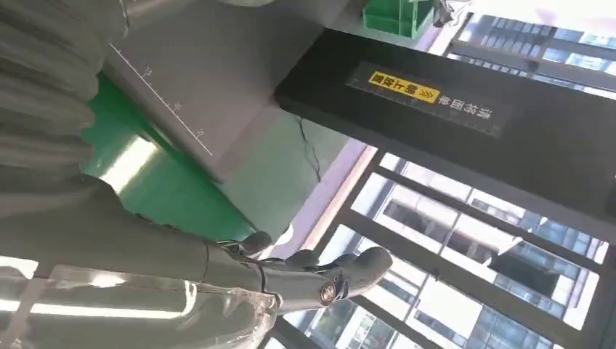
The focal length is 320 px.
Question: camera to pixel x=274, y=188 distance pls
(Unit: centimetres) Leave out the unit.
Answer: 63

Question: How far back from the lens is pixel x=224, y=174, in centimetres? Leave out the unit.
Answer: 45

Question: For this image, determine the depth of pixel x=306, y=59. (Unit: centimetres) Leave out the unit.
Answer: 46

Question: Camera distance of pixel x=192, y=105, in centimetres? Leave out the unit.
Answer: 35

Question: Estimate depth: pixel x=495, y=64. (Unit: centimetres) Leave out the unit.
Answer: 290

